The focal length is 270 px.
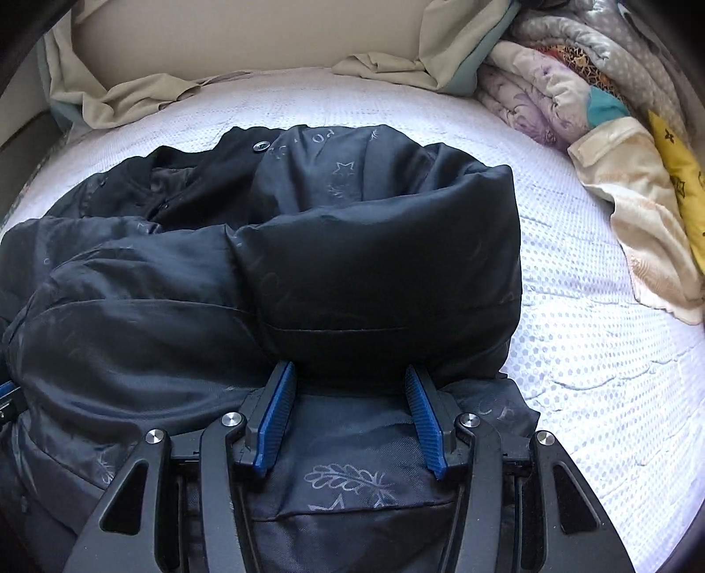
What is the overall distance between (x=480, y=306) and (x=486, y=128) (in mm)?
381

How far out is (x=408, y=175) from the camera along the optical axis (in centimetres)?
14.6

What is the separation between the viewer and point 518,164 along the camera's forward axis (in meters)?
0.25

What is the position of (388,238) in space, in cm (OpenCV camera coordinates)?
(1.3, -2.1, 8.6)

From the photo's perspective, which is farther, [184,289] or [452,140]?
[452,140]

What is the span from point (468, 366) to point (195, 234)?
0.14m

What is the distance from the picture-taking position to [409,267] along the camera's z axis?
3.56 inches

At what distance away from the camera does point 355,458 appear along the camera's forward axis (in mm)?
81

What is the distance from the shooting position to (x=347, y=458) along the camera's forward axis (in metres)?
0.08

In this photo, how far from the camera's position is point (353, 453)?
0.08 m

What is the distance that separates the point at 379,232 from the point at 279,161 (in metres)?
0.12

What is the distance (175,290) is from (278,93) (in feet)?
1.55

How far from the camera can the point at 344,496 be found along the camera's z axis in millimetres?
66

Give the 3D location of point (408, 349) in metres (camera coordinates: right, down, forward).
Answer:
(0.023, 0.018, 0.103)

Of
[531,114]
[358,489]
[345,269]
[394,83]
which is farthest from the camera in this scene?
[394,83]

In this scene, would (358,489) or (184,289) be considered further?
(184,289)

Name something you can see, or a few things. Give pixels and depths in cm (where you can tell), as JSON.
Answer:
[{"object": "jacket", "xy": [309, 273], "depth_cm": 9.3}, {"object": "white bed", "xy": [595, 353]}]

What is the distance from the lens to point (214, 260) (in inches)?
4.09
